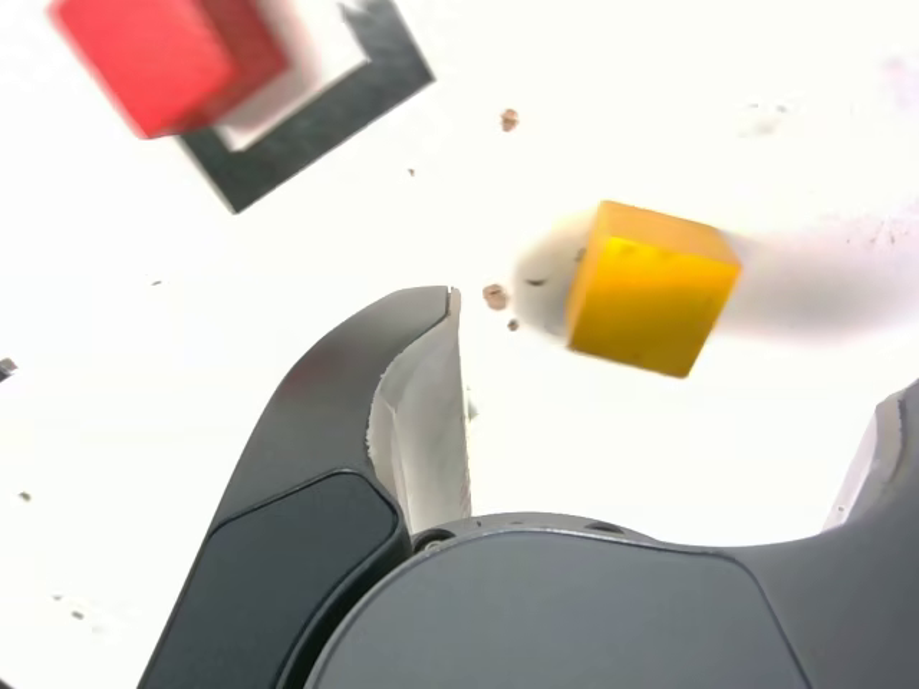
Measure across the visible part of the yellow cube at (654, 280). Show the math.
Real size ≈ 5.1 cm
Edges: (633, 364), (671, 216)
Size in the image = √((671 - 633)² + (364 - 216)²) = 153 px
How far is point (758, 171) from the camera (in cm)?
18.3
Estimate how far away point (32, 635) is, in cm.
42.0
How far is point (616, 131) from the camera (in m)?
0.184
